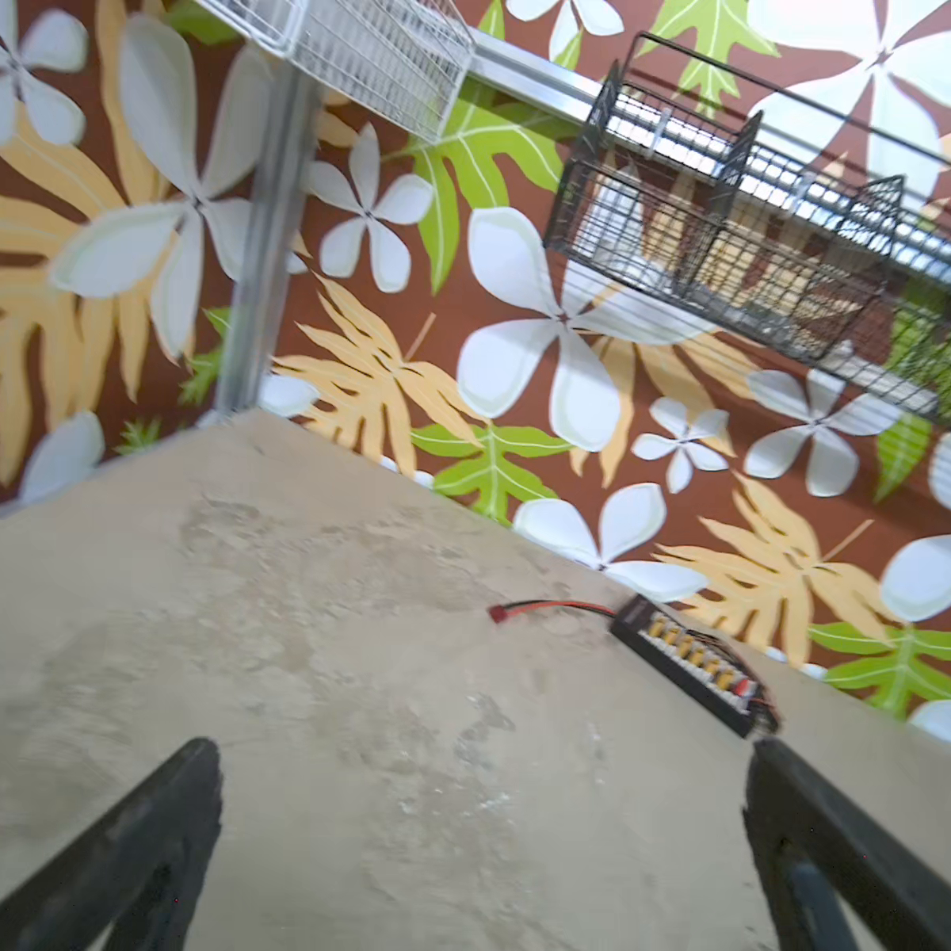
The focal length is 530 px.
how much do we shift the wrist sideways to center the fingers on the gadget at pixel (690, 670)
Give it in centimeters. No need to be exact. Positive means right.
18
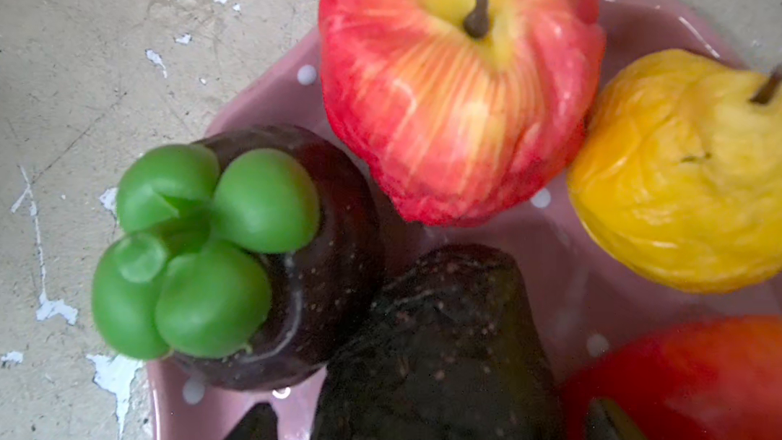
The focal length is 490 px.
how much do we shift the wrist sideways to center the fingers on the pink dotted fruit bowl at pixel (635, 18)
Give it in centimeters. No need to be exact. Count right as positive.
6
